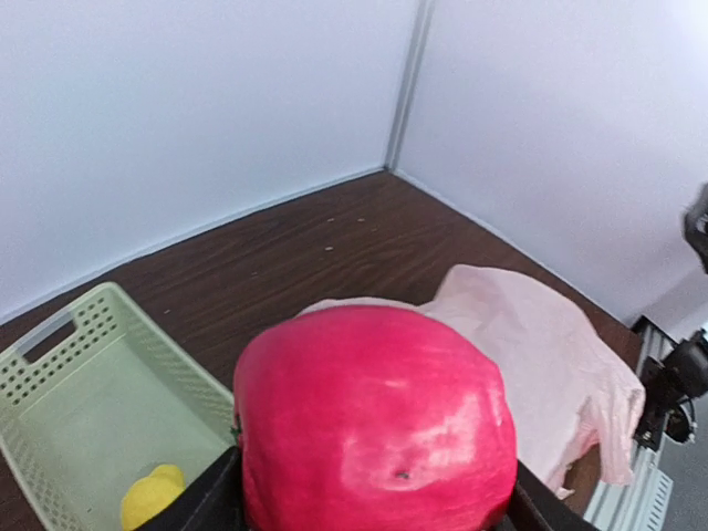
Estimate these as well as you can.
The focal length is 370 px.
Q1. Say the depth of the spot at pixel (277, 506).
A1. 61 millimetres

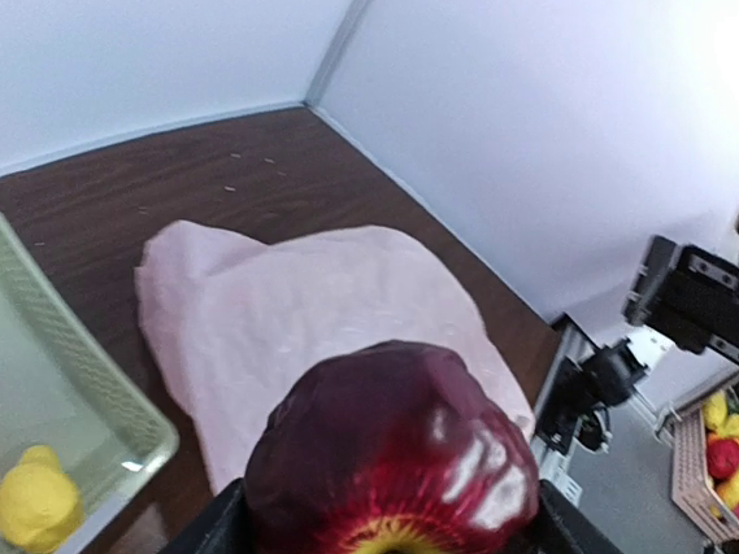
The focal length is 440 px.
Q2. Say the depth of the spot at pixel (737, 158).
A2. 511 millimetres

